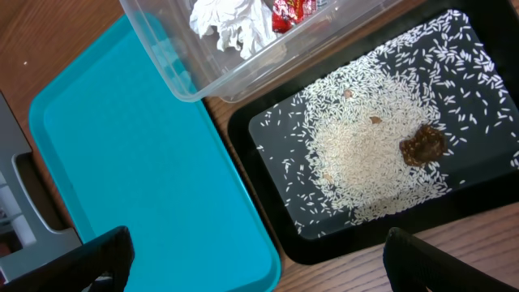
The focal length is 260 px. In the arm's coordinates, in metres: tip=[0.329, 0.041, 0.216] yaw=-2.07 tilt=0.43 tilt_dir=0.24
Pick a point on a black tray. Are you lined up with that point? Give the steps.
Black tray: pixel (474, 199)
Spot straight below the gripper: (313, 154)
Offset right in the image ≈ 0.158 m
Offset up in the image ≈ -0.036 m
Image right, in the arm's axes = (cos(yaw), sin(yaw)) = (cos(-2.07), sin(-2.07)) = (-0.479, -0.878)
Image up, in the arm's axes = (-sin(yaw), cos(yaw)) = (0.878, -0.479)
Move = offset right × image right + offset up × image up = 0.158 × (-0.479, -0.878) + (-0.036) × (0.878, -0.479) = (-0.107, -0.121) m
Target = tip + move = (0.329, 0.041) + (-0.107, -0.121) = (0.222, -0.080) m
Distance to move = √((-0.107)² + (-0.121)²) = 0.162 m
Lined up (within 0.02 m)? 0.162 ≥ 0.02, so no
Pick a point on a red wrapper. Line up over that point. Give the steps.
Red wrapper: pixel (293, 11)
Spot straight below the gripper: (313, 154)
Offset right in the image ≈ -0.023 m
Offset up in the image ≈ 0.151 m
Image right, in the arm's axes = (cos(yaw), sin(yaw)) = (cos(-2.07), sin(-2.07)) = (-0.479, -0.878)
Image up, in the arm's axes = (-sin(yaw), cos(yaw)) = (0.878, -0.479)
Move = offset right × image right + offset up × image up = -0.023 × (-0.479, -0.878) + 0.151 × (0.878, -0.479) = (0.144, -0.052) m
Target = tip + move = (0.329, 0.041) + (0.144, -0.052) = (0.473, -0.011) m
Distance to move = √(0.144² + (-0.052)²) = 0.153 m
Lined up before the move (within 0.02 m)? 0.153 ≥ 0.02, so no
